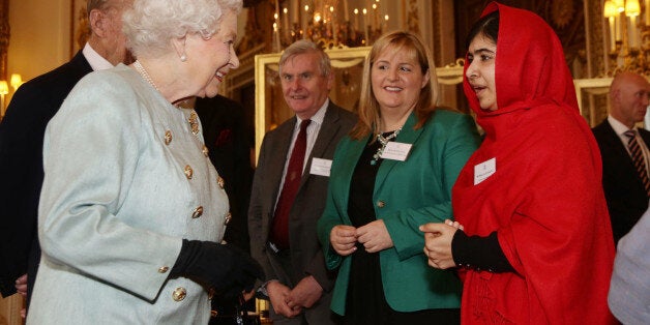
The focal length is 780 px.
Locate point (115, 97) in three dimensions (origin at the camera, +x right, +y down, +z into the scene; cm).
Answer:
(-49, -15, 183)

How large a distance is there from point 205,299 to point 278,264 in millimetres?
1797

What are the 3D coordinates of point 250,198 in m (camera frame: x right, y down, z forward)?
(-0.40, 0.19, 4.14)

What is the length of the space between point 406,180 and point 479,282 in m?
0.73

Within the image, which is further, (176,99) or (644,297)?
(176,99)

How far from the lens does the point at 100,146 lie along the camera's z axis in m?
1.75

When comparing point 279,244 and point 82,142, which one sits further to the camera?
point 279,244

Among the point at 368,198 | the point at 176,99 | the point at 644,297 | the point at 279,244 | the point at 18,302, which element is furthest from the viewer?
the point at 18,302

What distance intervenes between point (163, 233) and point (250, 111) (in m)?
9.46

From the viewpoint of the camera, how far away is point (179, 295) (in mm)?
1886

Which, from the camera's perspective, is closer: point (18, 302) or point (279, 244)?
point (279, 244)

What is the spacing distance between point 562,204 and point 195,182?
98cm

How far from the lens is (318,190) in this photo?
3729 mm

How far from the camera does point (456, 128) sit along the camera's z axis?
9.81 feet

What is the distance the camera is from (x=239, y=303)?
7.95 feet

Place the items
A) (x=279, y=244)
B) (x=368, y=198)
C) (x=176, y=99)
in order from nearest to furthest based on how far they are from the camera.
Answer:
(x=176, y=99)
(x=368, y=198)
(x=279, y=244)

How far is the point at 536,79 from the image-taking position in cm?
236

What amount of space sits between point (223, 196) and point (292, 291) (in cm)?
157

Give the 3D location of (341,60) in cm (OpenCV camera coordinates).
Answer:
(12, -76, 581)

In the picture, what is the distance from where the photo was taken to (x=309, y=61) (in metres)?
4.24

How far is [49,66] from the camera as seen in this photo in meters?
11.0

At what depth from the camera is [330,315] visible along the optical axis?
3.51 metres

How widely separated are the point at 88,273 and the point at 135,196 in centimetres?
21
